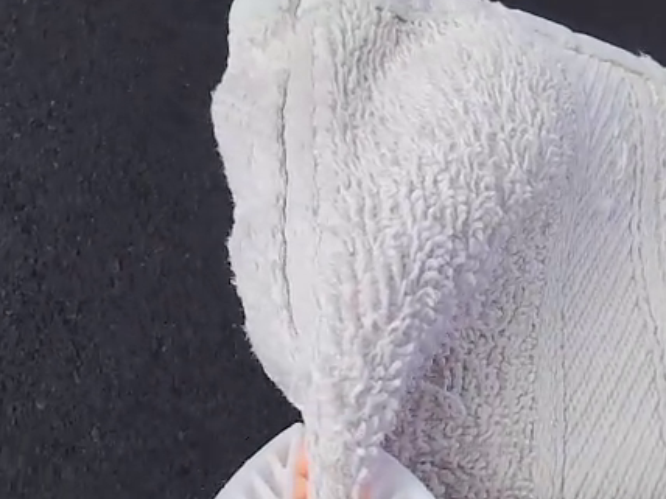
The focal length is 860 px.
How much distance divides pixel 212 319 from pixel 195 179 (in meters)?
0.033

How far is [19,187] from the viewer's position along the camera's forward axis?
0.188 metres

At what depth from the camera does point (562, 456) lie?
0.141 m

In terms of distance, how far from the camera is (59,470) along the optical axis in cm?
16.7

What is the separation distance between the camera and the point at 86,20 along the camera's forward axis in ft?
0.675

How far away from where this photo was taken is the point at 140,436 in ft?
0.562

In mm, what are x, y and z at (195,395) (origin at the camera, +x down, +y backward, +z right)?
(30, -175, -29)

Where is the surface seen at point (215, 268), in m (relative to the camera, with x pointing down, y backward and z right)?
(0.004, -0.186, -0.025)

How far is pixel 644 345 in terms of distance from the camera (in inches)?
5.84

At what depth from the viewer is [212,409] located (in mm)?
175

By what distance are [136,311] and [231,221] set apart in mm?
29

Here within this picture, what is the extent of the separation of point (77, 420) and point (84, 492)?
15 millimetres

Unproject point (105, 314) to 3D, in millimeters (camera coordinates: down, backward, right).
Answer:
(14, -180, -49)

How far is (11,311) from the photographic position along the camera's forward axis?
7.00 inches

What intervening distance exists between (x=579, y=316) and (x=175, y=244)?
88mm

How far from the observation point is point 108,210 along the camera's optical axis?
0.188 meters

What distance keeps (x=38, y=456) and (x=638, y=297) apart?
12.5 centimetres
